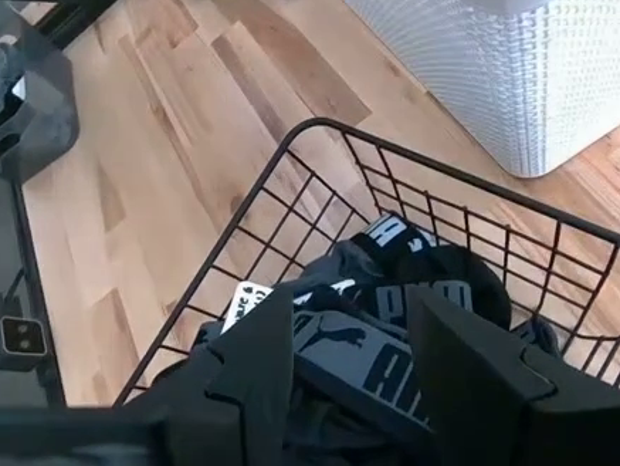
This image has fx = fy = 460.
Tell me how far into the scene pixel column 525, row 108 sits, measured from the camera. 23.1 centimeters.
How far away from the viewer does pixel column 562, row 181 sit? The camera is 32.2 centimeters from pixel column 562, row 181.
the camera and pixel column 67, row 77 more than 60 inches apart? no
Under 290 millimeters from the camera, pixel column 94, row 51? no
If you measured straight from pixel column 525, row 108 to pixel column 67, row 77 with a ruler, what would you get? Somewhere around 61.8 centimeters.
